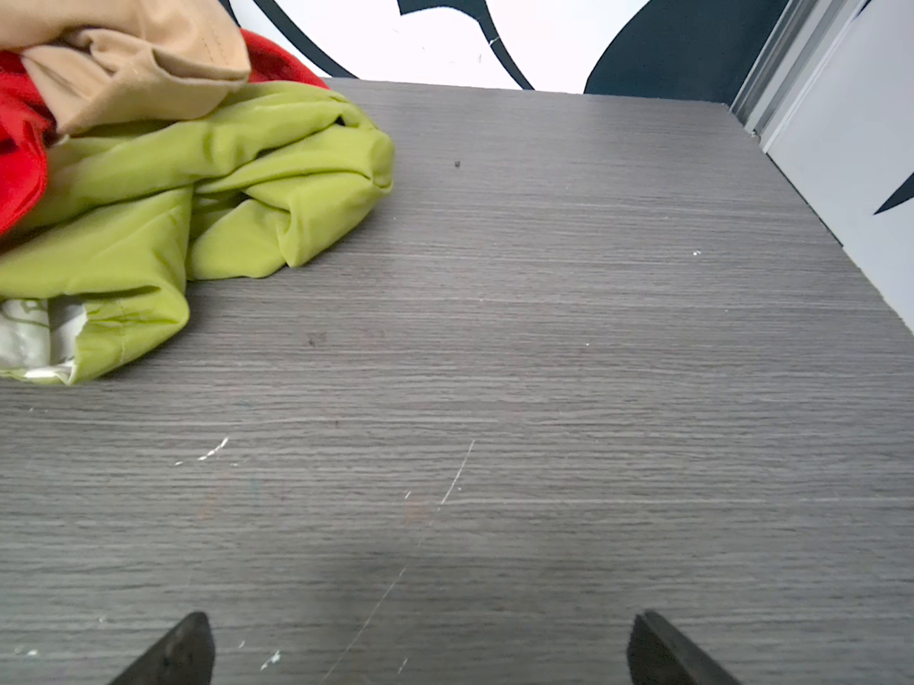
What depth would a depth sensor at the camera report for the tan cloth at <118, 59>, in centimeters? Answer in a sentence.
The depth is 17.7 cm.

What depth would a depth sensor at the camera report for the bright red cloth at <276, 65>, in centimeters? Answer in a sentence.
The depth is 24.3 cm.

For alignment with the tan cloth at <118, 59>, how should the TCP move across and up or down in its own frame, in centimeters? Answer in a sentence.
Go 12.6 cm left and 12.1 cm up.

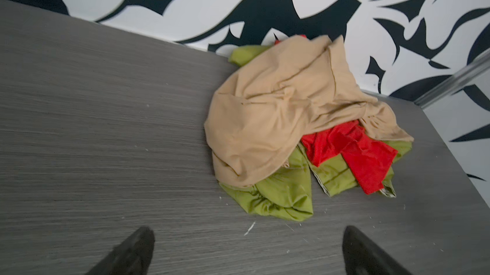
What depth would a depth sensor at the camera report for the tan cloth at <293, 94>, in centimeters? Answer in a sentence.
The depth is 33.8 cm.

What depth would a depth sensor at the camera report for the green cloth at <244, 53>, in centimeters? Answer in a sentence.
The depth is 39.2 cm.

For alignment with the green cloth at <244, 53>, how should the TCP move across and up or down in its own frame, in centimeters? Answer in a sentence.
Go 0.8 cm right and 3.9 cm up.

